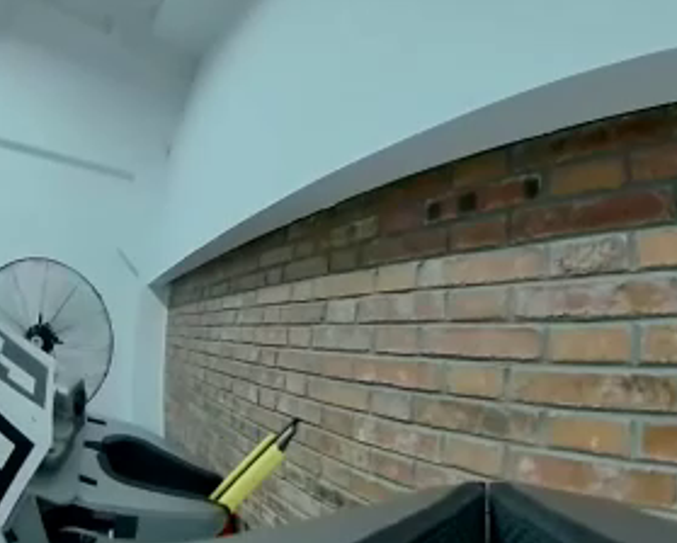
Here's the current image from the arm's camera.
[request] Pixel (561, 345) or pixel (389, 260): which one is nearer the camera?
[reply] pixel (561, 345)
[request] Is pixel (508, 10) farther from the camera than pixel (469, 250)? (yes/no)
[reply] no
[request] From this vantage point, how far off is pixel (586, 168) (centimetres)?
[reply] 39.3 cm
[request] Tell me if pixel (668, 76) is farther away than pixel (389, 93). (yes/no)
[reply] no
[request] What's the length of the vector from pixel (508, 10) to pixel (389, 260) (centimetres)?
[reply] 45.7 cm
[request] What distance separates pixel (389, 93) from pixel (561, 345) (centimetres)?
[reply] 44.5 cm
